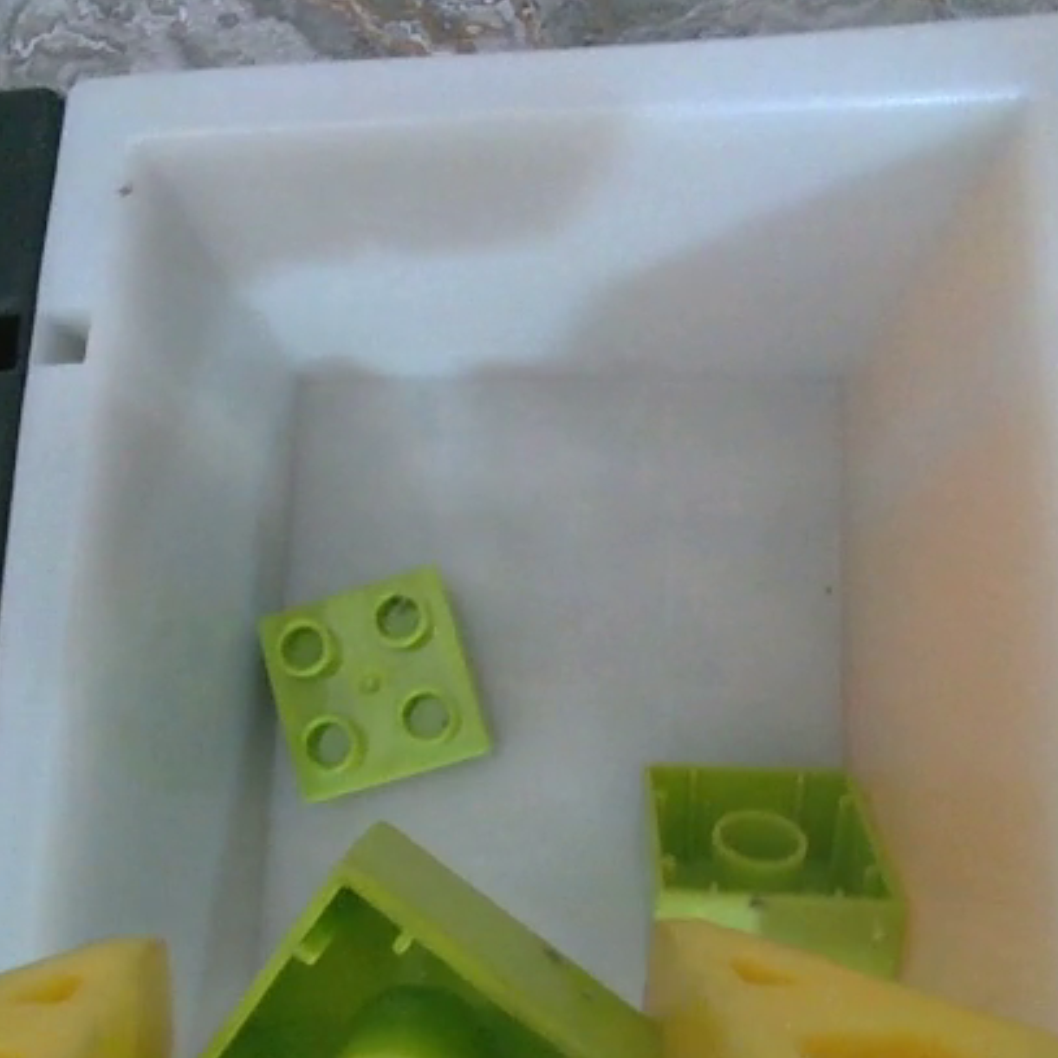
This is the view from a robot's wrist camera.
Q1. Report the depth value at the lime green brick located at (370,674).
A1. Roughly 16.3 cm.

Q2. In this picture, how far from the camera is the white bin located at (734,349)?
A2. Roughly 16.8 cm.

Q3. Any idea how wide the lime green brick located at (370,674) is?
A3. Roughly 3.2 cm.

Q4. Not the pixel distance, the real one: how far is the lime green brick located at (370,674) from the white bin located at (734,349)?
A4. Roughly 8.1 cm.

